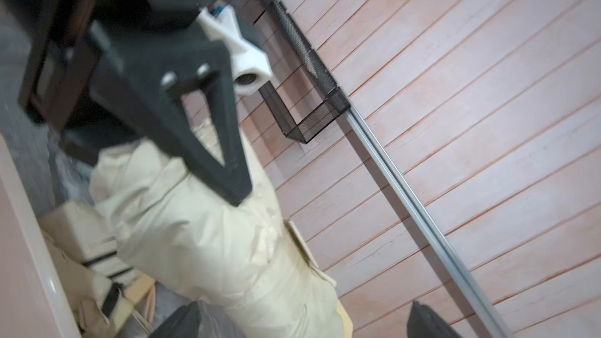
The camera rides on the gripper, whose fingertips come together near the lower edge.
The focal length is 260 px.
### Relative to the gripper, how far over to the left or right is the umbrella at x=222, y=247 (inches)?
left 1.6 inches

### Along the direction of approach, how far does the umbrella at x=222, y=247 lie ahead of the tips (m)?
0.031 meters

